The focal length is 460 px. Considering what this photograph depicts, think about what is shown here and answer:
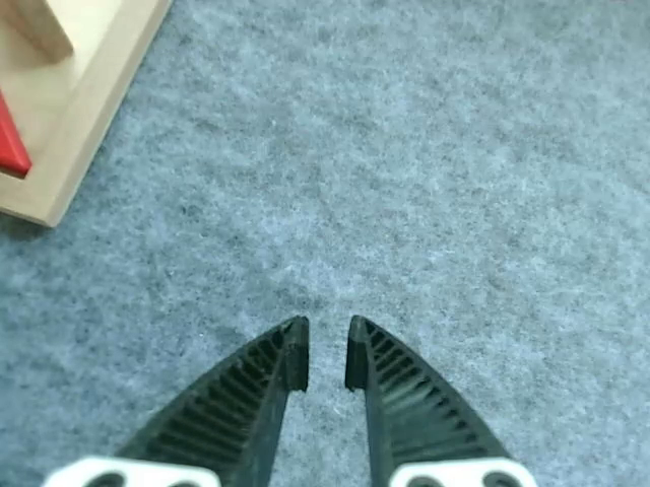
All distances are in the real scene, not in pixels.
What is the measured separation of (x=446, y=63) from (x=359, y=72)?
0.04 meters

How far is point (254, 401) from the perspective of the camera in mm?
93

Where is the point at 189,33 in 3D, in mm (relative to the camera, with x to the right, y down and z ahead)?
(-52, -74, 162)

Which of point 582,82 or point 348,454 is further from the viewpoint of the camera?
point 582,82

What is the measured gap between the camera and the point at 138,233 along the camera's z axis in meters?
0.14

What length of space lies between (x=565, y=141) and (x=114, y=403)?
18.4cm

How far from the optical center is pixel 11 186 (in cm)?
13.0

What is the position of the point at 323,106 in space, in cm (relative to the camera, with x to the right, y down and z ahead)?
(-0.5, -5.0, 16.5)

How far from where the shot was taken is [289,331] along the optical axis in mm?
119

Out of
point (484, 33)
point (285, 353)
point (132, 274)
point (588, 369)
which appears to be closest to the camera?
point (285, 353)

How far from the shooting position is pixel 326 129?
0.16 metres

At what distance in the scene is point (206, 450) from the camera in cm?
8.0

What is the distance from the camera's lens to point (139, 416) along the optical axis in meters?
0.13

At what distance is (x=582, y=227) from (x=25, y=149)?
190mm

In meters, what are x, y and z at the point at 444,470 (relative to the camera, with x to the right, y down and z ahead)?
(0.017, 0.035, 0.072)

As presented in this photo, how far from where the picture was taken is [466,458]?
0.08m

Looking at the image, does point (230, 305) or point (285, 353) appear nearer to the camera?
point (285, 353)

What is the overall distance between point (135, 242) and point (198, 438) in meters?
0.08

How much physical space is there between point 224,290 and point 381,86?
94 mm

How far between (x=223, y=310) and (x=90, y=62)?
89 millimetres

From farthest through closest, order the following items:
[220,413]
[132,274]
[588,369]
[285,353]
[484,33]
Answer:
1. [484,33]
2. [588,369]
3. [132,274]
4. [285,353]
5. [220,413]

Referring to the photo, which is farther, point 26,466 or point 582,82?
point 582,82

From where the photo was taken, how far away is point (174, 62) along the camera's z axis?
0.519 ft
